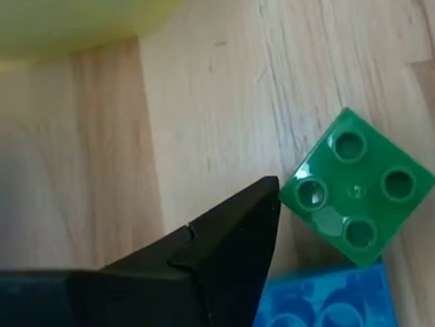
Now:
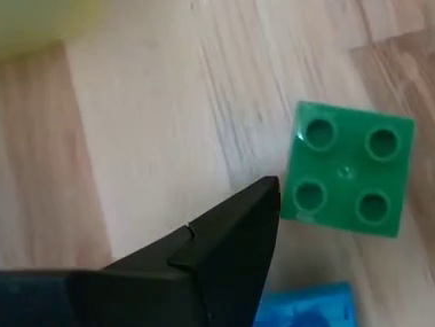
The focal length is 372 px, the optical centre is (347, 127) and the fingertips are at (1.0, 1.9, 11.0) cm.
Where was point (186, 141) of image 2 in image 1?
[245, 141]
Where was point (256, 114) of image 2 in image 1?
[316, 120]
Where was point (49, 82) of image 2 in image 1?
[122, 73]
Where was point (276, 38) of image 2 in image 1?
[340, 47]
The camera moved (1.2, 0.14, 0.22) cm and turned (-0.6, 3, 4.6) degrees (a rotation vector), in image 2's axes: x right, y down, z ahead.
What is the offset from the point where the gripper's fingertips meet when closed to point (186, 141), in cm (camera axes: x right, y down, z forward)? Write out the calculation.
Same point in image 1: (245, 141)
Lens distortion: small
With the camera's turn undone = (245, 141) rotated by (0.6, -3, -4.6) degrees = (225, 146)
Shift in x = 225 - 186 = 39 px
Pixels from centre = 225 - 347 = -122 px
Depth = (focal length * move right - pixels from centre * move ahead) / shift = (372 * 1.2 - (-122) * 0.22) / 39 = (446.4 - (-26.84)) / 39 = 473.24 / 39 = 12.1 cm
Right of the camera = (x - centre x) * depth / focal length = (186 - 347) * 12.1 / 372 = -5.2 cm
Down from the camera = (y - centre y) * depth / focal length = (141 - 127) * 12.1 / 372 = 0.5 cm
From the fingertips = (right, down, depth) - fingertips = (-5.2, 0.5, 12.1) - (1.0, 1.9, 11.0) = (-6.2, -1.4, 1.1) cm
Would the fingertips close on that exact spot? no
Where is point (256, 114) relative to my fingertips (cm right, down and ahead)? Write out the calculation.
Same point in image 1: (316, 120)
Lens distortion: small
With the camera's turn undone = (316, 120) rotated by (0.6, -3, -4.6) degrees = (296, 119)
Shift in x = 296 - 256 = 40 px
Pixels from centre = 296 - 347 = -51 px
Depth = (focal length * move right - pixels from centre * move ahead) / shift = (372 * 1.2 - (-51) * 0.22) / 40 = (446.4 - (-11.22)) / 40 = 457.62 / 40 = 11.4 cm
Right of the camera = (x - centre x) * depth / focal length = (256 - 347) * 11.4 / 372 = -2.8 cm
Down from the camera = (y - centre y) * depth / focal length = (114 - 127) * 11.4 / 372 = -0.4 cm
From the fingertips = (right, down, depth) - fingertips = (-2.8, -0.4, 11.4) - (1.0, 1.9, 11.0) = (-3.8, -2.3, 0.4) cm
Would the fingertips close on that exact spot? no
